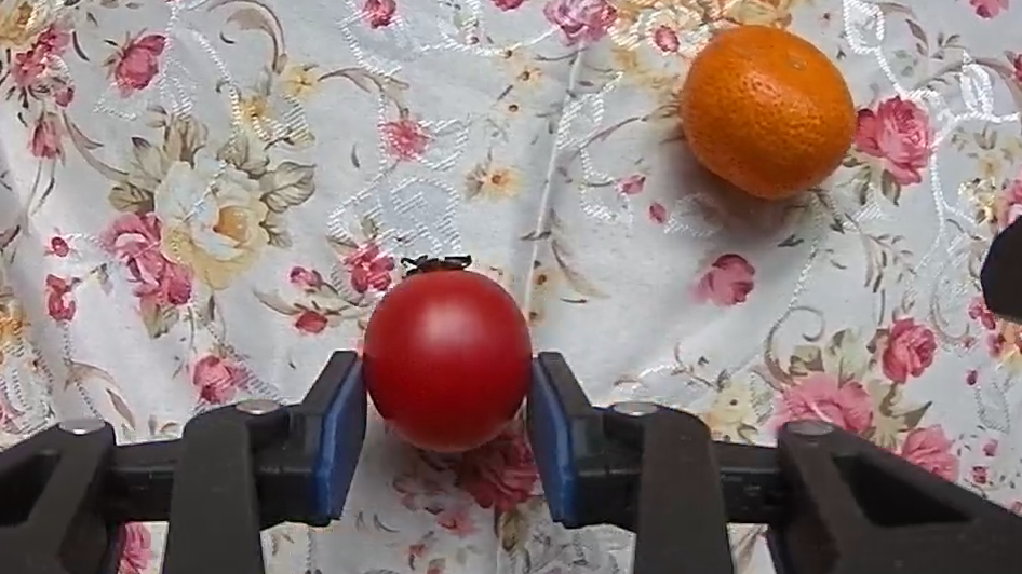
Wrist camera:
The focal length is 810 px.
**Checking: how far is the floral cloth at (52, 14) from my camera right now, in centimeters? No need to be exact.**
20 cm

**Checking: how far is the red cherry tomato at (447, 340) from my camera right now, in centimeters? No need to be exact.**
13 cm

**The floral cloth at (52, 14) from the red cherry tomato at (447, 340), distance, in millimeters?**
147 mm

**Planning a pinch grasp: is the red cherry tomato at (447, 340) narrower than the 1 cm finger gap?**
no

